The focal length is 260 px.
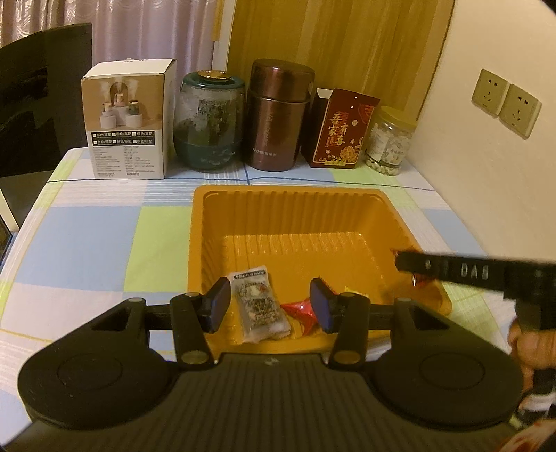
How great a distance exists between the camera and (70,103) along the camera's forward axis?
461 mm

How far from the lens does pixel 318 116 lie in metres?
0.455

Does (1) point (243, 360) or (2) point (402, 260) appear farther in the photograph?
(2) point (402, 260)

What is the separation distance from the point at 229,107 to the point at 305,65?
7.82 inches

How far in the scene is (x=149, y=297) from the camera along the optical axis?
0.254 metres

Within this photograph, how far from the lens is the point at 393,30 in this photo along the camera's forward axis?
40.7 centimetres

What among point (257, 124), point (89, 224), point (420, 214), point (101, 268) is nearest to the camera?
point (101, 268)

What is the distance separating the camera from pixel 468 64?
386 millimetres

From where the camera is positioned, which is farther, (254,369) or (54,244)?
(54,244)

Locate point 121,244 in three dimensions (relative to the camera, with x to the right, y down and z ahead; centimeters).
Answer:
(-19.4, 3.1, 29.5)

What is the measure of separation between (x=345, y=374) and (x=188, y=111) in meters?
0.403

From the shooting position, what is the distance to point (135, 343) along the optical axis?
0.060 metres

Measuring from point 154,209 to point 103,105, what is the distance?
0.586ft

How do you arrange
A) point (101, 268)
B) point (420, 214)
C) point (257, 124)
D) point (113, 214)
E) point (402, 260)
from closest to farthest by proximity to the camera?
1. point (402, 260)
2. point (101, 268)
3. point (113, 214)
4. point (257, 124)
5. point (420, 214)

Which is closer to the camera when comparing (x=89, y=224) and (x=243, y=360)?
(x=243, y=360)

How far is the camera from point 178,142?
404mm

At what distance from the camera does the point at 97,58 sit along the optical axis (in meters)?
0.880

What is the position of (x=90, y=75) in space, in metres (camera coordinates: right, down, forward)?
(-0.261, -0.208, 0.261)

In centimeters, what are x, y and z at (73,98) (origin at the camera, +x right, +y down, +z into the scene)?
(-51.8, -31.6, 47.3)

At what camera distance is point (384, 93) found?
519 mm

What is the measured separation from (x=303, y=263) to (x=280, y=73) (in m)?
0.292

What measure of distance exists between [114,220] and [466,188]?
2.248 feet

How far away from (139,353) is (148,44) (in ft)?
4.484
